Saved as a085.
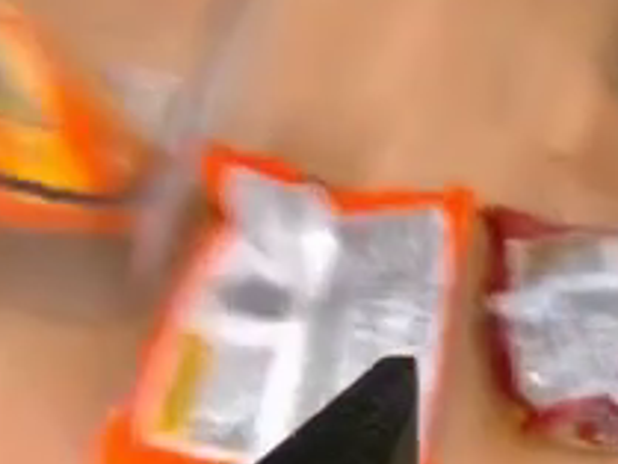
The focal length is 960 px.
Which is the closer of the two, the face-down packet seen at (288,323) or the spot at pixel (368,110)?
the face-down packet seen at (288,323)
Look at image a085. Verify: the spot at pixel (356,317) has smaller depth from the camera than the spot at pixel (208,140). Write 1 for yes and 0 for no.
1
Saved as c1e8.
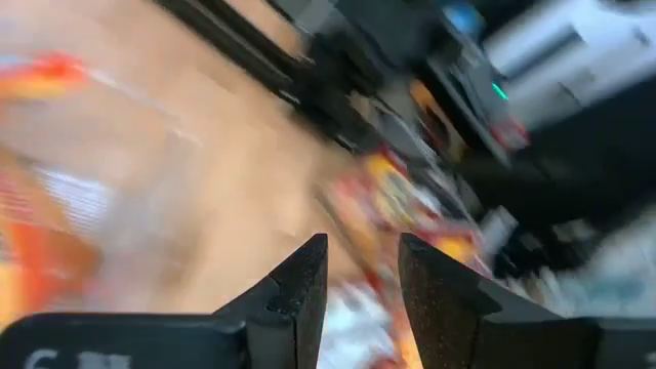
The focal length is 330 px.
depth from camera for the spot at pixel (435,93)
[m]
0.866 m
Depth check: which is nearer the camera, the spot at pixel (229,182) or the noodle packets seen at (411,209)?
the spot at pixel (229,182)
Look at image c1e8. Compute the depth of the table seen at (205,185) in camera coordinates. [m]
0.324 m
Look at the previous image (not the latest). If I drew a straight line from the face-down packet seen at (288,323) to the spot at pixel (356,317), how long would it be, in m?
0.026 m
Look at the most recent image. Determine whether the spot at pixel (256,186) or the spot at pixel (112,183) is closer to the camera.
the spot at pixel (112,183)
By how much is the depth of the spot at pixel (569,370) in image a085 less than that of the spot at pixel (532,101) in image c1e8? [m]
2.534 m
